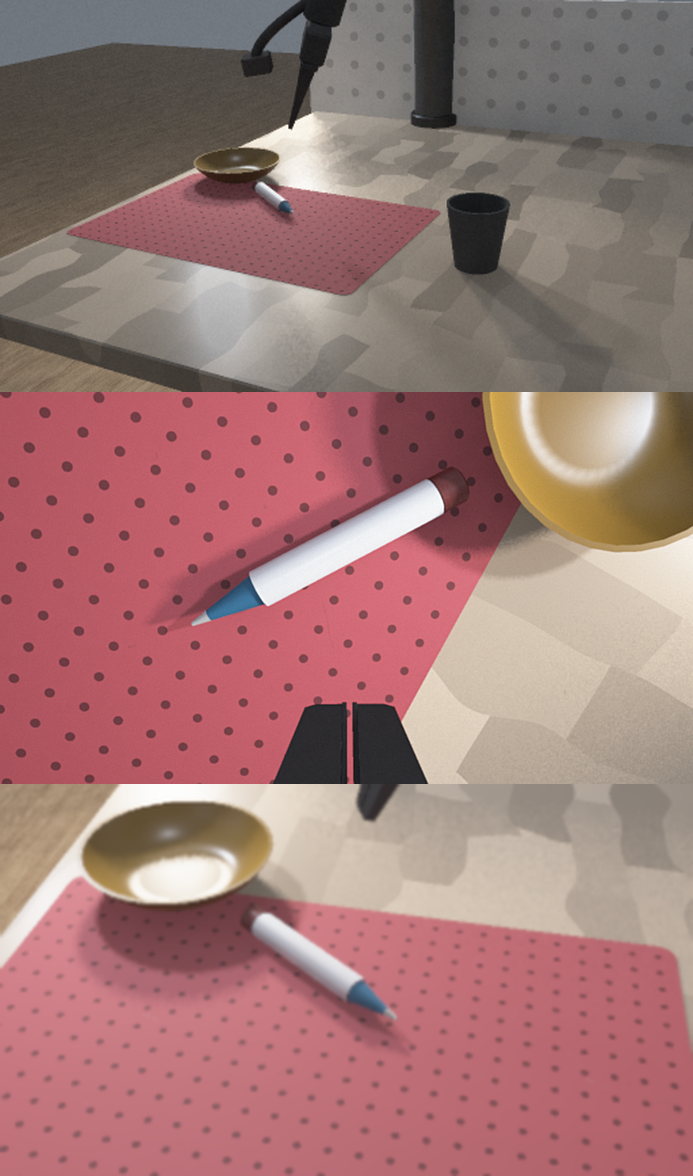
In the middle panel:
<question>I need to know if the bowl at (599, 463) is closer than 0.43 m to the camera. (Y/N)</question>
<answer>Y.</answer>
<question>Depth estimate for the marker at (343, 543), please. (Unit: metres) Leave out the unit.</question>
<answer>0.17</answer>
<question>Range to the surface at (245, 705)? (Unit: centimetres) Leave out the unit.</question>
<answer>19</answer>
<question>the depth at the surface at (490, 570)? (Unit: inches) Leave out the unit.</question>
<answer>8</answer>
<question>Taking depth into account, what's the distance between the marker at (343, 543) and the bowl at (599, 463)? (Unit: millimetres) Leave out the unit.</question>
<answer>130</answer>
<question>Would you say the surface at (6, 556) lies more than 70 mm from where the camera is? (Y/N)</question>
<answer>Y.</answer>
